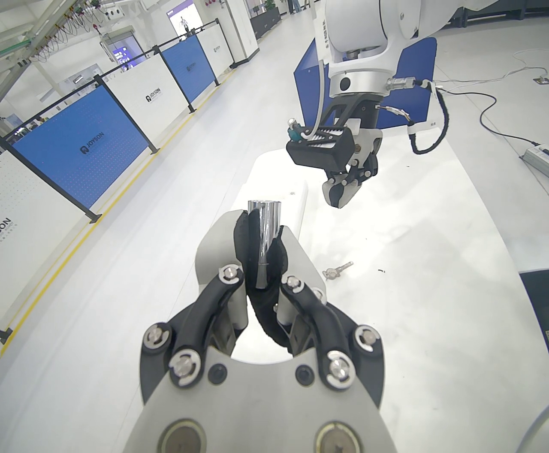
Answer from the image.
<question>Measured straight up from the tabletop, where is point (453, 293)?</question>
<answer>~0.0 inches.</answer>
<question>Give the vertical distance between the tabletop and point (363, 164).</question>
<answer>~8.0 inches.</answer>
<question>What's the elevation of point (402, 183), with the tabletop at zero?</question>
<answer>~0.0 inches.</answer>
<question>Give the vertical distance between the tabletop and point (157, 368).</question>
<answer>~12.8 inches.</answer>
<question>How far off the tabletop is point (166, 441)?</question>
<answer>~13.0 inches.</answer>
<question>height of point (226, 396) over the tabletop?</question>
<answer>~12.7 inches.</answer>
